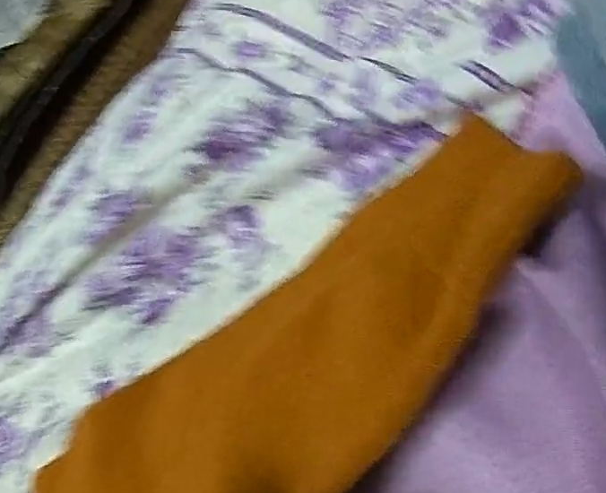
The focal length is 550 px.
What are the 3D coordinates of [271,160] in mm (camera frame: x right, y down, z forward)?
(-12, -34, 219)

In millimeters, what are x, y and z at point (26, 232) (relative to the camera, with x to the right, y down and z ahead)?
(-199, -18, 372)

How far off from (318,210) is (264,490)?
10.1 cm

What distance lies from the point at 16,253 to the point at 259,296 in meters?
0.245

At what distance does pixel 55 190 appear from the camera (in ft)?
1.231

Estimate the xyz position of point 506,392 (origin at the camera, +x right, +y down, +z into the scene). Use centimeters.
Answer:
(4.5, 2.9, 11.1)

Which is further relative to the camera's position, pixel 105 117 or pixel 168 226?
pixel 105 117

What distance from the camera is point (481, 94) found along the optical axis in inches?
6.65

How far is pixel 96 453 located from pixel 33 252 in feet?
0.600

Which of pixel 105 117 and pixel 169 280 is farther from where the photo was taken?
pixel 105 117

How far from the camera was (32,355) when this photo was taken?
285 millimetres

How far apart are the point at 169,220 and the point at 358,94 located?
0.321 feet

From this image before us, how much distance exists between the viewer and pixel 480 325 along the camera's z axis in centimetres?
12.5

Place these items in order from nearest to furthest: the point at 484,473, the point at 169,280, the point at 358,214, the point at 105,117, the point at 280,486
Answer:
the point at 484,473
the point at 280,486
the point at 358,214
the point at 169,280
the point at 105,117

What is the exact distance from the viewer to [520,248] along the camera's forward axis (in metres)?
0.122

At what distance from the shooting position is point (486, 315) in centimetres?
12.5

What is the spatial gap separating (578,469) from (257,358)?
98 millimetres

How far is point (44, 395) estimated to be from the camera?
10.63 inches

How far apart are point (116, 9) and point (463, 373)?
0.512m

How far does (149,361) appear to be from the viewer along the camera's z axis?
0.227m

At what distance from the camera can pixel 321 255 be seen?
0.602ft

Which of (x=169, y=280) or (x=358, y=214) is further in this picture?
(x=169, y=280)

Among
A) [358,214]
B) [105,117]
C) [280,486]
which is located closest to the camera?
[280,486]
